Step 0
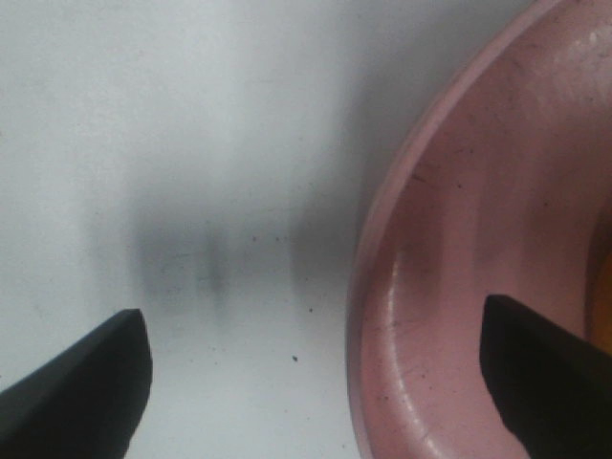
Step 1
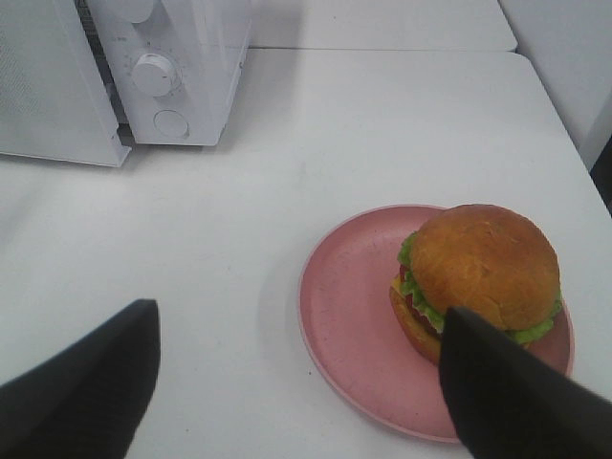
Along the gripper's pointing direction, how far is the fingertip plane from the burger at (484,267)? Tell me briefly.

It's 7 inches.

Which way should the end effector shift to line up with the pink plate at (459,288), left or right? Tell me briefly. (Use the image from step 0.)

Going by the photo, right.

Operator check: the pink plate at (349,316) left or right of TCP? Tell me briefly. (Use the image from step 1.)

Going by the photo, right.

